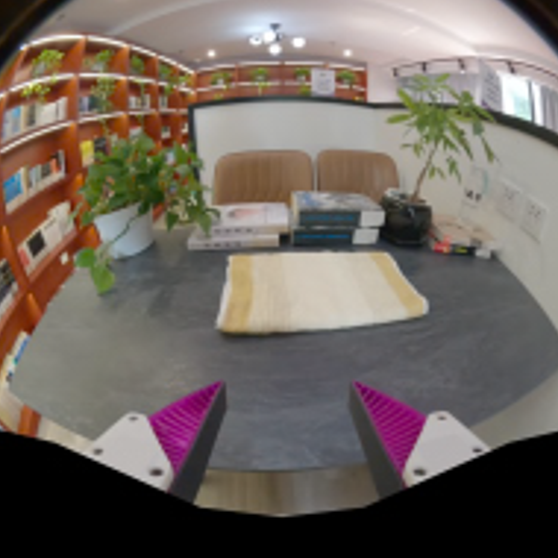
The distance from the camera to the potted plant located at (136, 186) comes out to 18.5 inches.
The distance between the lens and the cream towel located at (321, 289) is 17.5 inches.
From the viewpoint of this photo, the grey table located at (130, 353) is 13.1 inches away.
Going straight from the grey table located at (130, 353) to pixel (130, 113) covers 109.2 inches.
